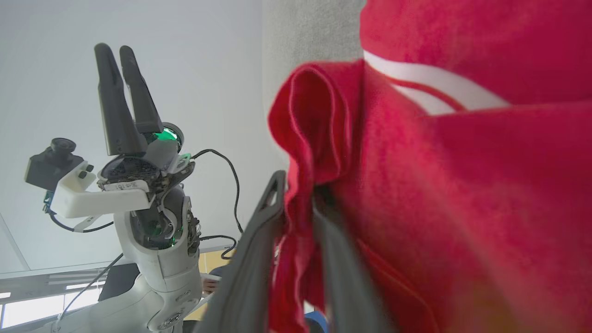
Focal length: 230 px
- the spot at pixel <321, 16> range from camera: 20.0 centimeters
- the spot at pixel <275, 61> range from camera: 34.7 centimeters
- the spot at pixel <196, 87> range from camera: 62.4 centimeters
- the spot at pixel <272, 32> range from camera: 34.9 centimeters
- the spot at pixel <78, 189> range from camera: 17.6 centimeters
- the spot at pixel <195, 17> range from camera: 58.0 centimeters
- distance from camera to the spot at pixel <59, 111>: 55.7 centimeters
